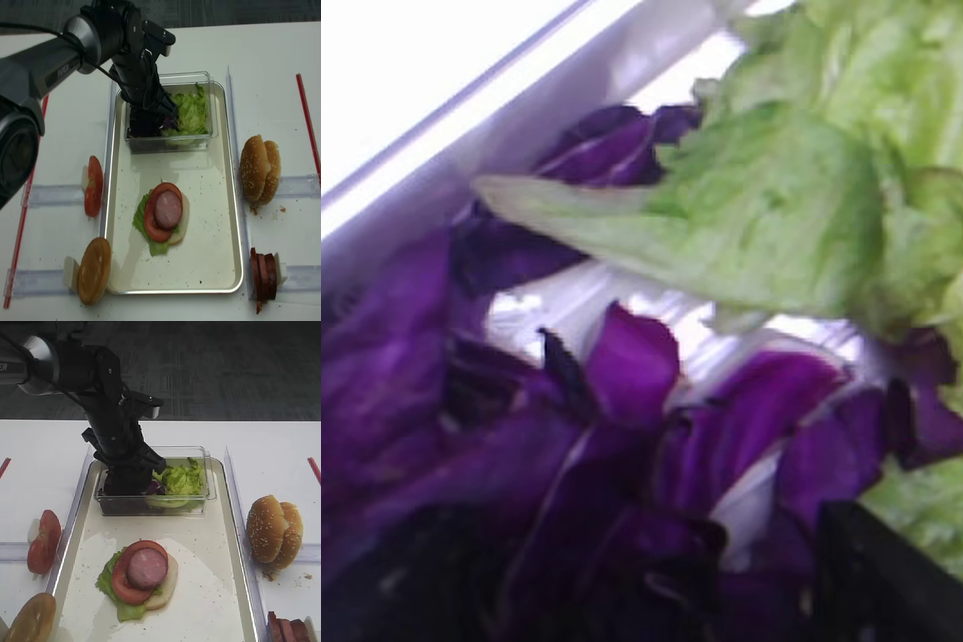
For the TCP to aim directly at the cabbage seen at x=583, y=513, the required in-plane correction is 0.01 m to the left and 0.00 m up.
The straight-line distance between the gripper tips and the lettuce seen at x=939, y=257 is 0.06 m.
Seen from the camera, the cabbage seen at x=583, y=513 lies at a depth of 0.13 m.
